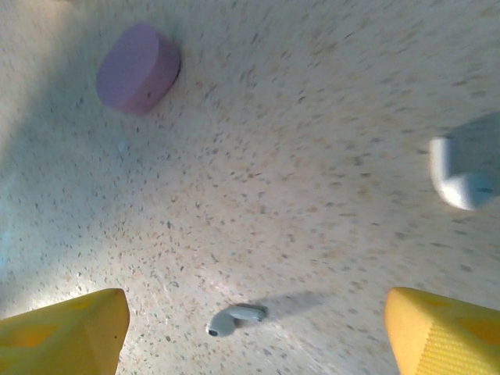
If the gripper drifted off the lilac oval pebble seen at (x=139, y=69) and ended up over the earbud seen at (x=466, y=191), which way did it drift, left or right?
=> right
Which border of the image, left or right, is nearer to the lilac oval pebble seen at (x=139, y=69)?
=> left
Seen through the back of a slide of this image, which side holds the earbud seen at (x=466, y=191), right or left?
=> left
